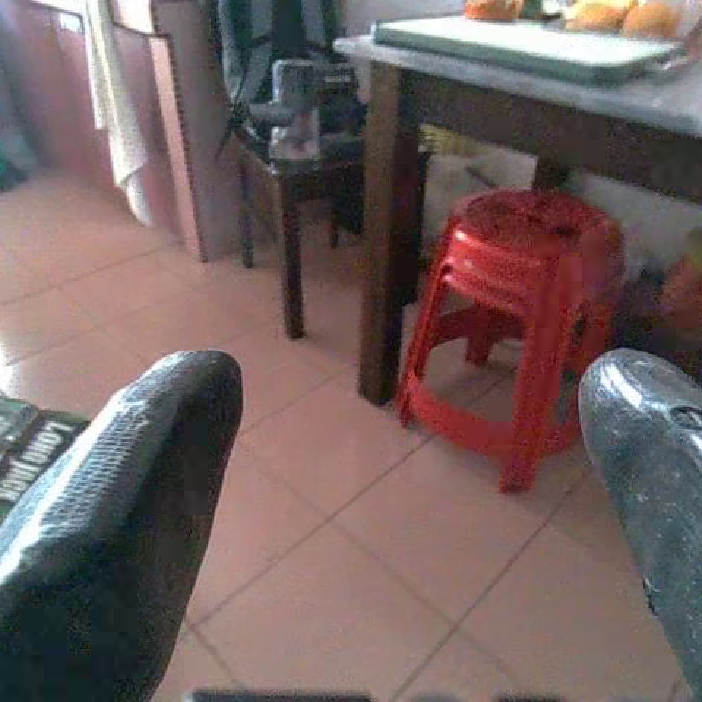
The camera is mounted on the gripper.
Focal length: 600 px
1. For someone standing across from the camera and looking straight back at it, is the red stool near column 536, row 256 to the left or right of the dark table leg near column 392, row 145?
Left.
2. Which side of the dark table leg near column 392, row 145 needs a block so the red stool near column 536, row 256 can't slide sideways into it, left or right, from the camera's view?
Right.
